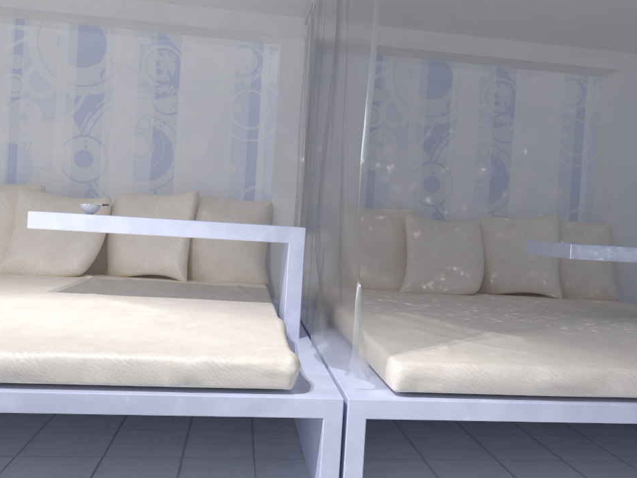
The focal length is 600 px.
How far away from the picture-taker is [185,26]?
11.6 feet

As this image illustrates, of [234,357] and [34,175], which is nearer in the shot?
[234,357]

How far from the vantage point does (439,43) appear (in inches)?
146

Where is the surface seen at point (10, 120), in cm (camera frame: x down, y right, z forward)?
(-71, -185, 360)

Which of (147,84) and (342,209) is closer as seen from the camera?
(342,209)

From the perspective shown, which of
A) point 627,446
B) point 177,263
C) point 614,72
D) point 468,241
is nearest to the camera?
point 627,446

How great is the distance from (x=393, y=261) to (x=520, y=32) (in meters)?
1.59

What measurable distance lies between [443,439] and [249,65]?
2557 millimetres

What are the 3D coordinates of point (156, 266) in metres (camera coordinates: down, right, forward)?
(0.15, -0.89, 3.32)

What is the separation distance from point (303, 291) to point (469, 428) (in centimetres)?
95

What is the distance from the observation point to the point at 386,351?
1817 mm

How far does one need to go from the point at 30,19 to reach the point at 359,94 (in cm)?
278

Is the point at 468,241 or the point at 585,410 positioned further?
the point at 468,241

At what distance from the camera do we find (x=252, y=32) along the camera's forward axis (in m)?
3.58

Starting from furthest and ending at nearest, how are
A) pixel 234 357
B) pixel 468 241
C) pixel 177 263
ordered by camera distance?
pixel 468 241
pixel 177 263
pixel 234 357

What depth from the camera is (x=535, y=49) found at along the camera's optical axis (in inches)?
150

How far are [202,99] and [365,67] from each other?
2.25 m

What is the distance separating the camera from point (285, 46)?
359cm

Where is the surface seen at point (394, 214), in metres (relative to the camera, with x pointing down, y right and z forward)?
(-0.15, 0.47, 3.69)

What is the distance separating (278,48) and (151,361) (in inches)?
106

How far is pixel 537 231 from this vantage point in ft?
12.2

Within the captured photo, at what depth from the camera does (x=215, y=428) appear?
2.20 m

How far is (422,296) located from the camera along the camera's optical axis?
3341mm
